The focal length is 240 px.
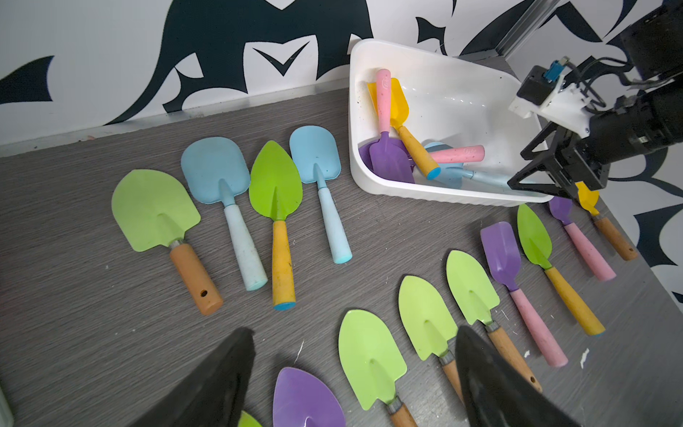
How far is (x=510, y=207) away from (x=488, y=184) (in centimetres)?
6.9

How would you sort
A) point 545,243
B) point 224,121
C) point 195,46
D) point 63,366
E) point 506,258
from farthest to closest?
point 545,243 → point 506,258 → point 224,121 → point 195,46 → point 63,366

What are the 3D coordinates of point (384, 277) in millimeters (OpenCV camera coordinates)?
(62, 84, 346)

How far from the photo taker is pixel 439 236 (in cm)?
38.7

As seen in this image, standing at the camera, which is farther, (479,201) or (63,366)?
(479,201)

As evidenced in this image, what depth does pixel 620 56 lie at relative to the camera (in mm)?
458

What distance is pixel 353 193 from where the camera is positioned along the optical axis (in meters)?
0.37

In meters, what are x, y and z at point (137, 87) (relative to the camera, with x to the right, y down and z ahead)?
(-0.265, -0.153, 0.318)

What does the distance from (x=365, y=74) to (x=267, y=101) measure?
0.17 metres

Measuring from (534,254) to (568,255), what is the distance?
85 millimetres

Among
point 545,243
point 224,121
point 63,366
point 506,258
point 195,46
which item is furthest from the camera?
point 545,243

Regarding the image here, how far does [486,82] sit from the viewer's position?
463 mm

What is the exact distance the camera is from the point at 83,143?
308 mm

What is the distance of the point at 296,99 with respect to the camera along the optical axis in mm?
400

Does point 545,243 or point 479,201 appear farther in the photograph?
point 545,243

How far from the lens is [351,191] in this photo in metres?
0.37

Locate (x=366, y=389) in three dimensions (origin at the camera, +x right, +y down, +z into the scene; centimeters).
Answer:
(3.0, 19.5, 29.5)

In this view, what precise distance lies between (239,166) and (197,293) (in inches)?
6.11

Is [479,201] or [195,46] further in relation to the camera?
[479,201]

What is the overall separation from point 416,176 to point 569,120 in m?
0.19

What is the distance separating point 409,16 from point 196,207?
45.3 centimetres

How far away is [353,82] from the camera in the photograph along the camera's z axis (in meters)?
0.35

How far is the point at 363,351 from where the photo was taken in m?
0.31
